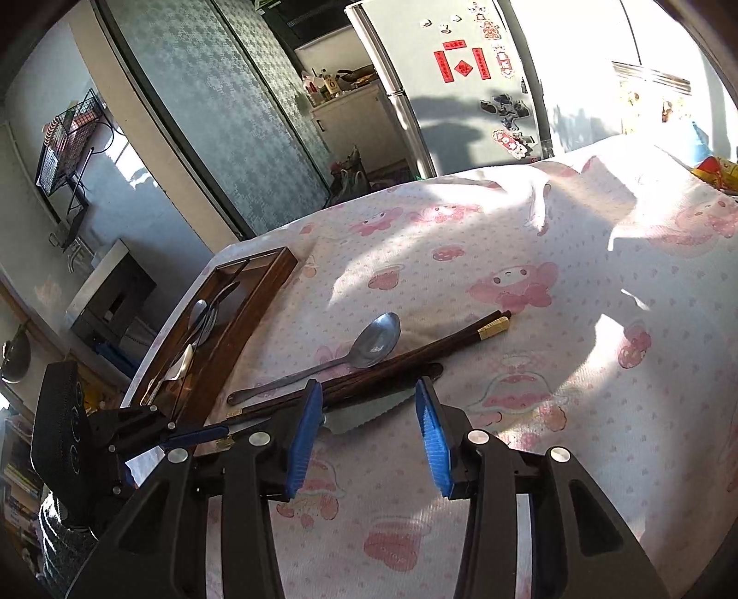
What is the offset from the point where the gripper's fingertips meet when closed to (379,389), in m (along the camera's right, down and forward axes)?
(0.006, 0.014, 0.049)

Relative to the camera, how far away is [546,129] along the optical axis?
1.901ft

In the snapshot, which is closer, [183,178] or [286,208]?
[183,178]

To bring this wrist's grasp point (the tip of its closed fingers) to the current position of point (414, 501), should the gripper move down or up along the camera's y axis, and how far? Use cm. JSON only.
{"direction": "down", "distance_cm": 6.5}

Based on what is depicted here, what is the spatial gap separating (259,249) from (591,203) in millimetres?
454

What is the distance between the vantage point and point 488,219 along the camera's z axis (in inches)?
10.01

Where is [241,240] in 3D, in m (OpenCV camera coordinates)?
(-0.469, -0.259, 0.950)

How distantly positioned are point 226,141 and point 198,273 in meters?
0.58

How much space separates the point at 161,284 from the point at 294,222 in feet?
2.67

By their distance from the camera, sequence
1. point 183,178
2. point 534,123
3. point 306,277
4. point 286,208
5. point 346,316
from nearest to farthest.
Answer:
point 346,316 → point 306,277 → point 534,123 → point 183,178 → point 286,208

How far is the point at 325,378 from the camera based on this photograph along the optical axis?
210mm

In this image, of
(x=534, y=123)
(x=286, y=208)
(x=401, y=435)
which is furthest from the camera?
(x=286, y=208)

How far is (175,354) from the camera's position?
33.3cm

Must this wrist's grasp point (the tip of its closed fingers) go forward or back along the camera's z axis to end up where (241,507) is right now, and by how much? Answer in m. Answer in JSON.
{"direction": "back", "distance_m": 0.079}

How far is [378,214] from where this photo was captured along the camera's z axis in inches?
13.83

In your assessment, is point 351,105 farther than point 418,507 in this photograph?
Yes

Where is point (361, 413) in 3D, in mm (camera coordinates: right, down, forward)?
(-4, 65, 173)

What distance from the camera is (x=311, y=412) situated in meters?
0.10

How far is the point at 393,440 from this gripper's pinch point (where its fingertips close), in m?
0.05

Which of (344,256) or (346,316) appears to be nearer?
(346,316)

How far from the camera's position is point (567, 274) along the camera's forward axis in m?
0.17

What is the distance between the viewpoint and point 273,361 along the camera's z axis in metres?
0.25

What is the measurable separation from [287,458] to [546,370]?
0.14 meters

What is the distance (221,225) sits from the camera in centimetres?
81.8

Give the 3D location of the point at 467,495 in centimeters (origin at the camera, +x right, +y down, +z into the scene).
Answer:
(2.9, 5.3, 6.5)

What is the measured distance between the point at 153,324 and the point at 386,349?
141.1 centimetres

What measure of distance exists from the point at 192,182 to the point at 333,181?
1.29 m
